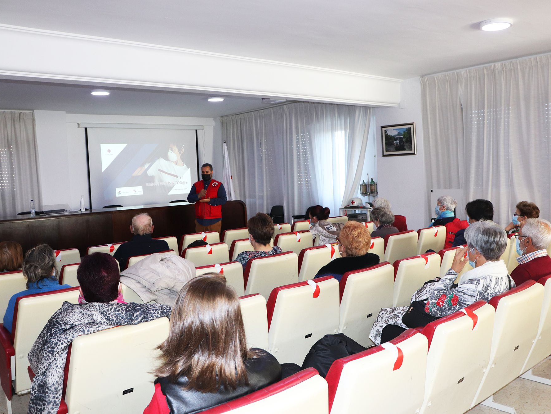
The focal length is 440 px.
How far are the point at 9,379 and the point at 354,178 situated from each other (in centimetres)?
696

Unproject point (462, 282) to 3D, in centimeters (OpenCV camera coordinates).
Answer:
(111, 45, 258)

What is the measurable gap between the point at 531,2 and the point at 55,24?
171 inches

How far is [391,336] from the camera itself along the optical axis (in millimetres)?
2491

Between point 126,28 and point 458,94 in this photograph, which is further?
point 458,94

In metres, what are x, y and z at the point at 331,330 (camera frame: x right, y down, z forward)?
(0.35, 0.77, 2.74)

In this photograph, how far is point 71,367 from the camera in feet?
6.10

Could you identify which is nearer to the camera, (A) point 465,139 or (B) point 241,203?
(A) point 465,139

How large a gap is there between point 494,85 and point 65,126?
8.54 metres

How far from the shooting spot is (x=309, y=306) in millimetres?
2509

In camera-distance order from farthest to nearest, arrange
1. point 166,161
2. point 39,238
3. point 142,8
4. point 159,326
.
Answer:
point 166,161
point 39,238
point 142,8
point 159,326

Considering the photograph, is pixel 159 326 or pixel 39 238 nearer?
pixel 159 326

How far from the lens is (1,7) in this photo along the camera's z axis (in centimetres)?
364

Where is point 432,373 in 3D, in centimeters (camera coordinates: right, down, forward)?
(66, 70, 184)

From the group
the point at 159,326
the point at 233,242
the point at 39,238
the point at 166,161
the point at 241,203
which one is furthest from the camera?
the point at 166,161

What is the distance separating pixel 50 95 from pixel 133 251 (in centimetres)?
510

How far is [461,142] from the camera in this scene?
6.79 meters

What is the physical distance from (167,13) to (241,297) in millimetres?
2798

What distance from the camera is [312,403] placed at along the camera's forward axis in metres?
1.33

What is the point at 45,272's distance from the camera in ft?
9.72

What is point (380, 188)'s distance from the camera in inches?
313

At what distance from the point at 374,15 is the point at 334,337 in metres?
3.24

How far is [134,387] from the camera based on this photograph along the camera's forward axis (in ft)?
6.84
